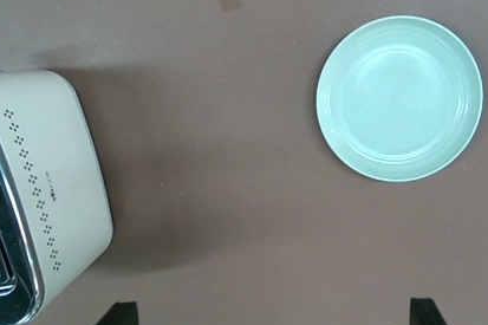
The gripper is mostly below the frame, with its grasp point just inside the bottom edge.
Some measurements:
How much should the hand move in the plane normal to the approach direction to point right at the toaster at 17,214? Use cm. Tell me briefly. You'd move 25.6 centimetres to the left and 3.1 centimetres down.
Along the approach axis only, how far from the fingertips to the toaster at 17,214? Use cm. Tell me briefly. Something like 25.1 centimetres.
